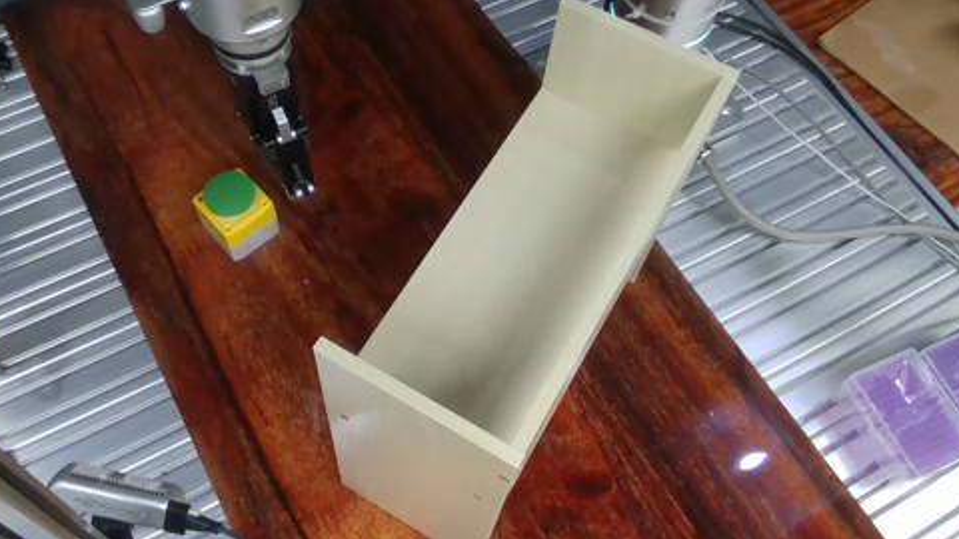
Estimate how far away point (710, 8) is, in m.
1.033
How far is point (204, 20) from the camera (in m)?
0.723
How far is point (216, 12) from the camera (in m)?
0.709
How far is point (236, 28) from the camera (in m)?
0.725
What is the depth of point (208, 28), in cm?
73.1
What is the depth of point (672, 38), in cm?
105.9
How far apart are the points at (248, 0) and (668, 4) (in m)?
0.518
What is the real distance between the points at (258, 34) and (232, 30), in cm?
2.1
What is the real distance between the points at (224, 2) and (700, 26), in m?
0.591
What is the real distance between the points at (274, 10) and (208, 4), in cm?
5.1
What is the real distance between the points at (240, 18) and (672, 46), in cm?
56.3
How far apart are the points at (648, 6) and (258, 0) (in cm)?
50.5
